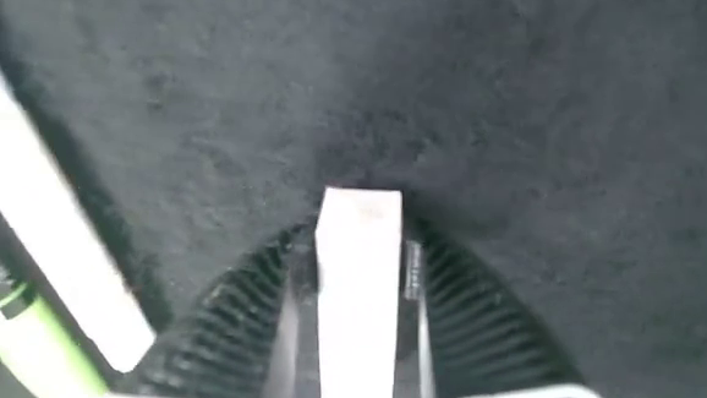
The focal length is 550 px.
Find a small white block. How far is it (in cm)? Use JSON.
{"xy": [357, 304], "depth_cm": 12.1}
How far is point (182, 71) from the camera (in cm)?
11.1
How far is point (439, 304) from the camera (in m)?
0.101
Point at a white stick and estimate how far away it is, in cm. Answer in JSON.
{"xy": [61, 243], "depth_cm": 12.2}
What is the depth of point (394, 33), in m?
0.105
